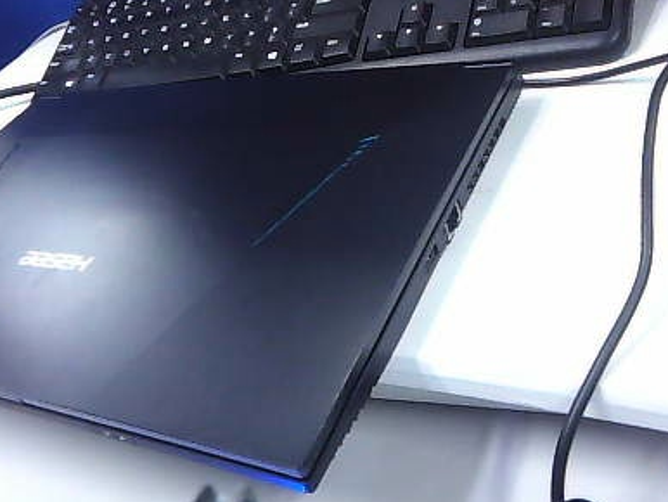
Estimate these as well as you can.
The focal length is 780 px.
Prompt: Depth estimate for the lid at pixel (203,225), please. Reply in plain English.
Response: Along the camera's viewing axis, the lid at pixel (203,225) is 364 millimeters out.

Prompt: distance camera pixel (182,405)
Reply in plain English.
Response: Seen from the camera, pixel (182,405) lies at a depth of 281 millimeters.

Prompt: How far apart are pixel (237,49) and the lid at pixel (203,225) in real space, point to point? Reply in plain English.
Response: As the crow flies, pixel (237,49) to the lid at pixel (203,225) is 201 millimeters.

